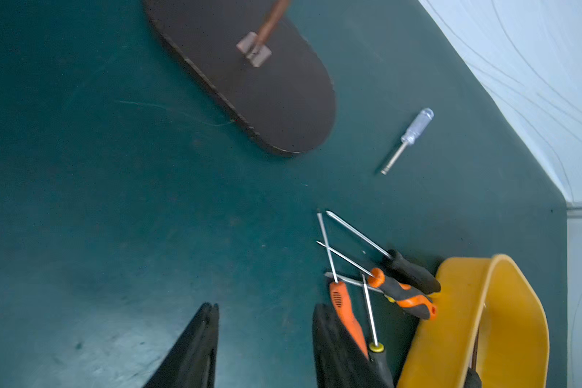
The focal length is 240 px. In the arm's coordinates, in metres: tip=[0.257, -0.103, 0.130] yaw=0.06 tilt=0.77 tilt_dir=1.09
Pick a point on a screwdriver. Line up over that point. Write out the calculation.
Screwdriver: pixel (423, 117)
Spot straight below the gripper: (201, 271)
Gap right in the image: about 0.311 m
Gap up in the image: about 0.180 m
Image right, in the arm's axes = (cos(yaw), sin(yaw)) = (cos(0.06), sin(0.06)) = (0.998, 0.060)
Image up, in the arm's axes = (-sin(yaw), cos(yaw)) = (-0.060, 0.998)
Move = gap right * image right + gap up * image up = 0.311 * (0.998, 0.060) + 0.180 * (-0.060, 0.998) = (0.300, 0.198) m
Target = tip + move = (0.257, -0.103) + (0.300, 0.198) = (0.557, 0.095) m
Length of the move = sqrt(0.300^2 + 0.198^2) = 0.359 m
Already lined up (within 0.02 m)? 0.359 >= 0.02, so no
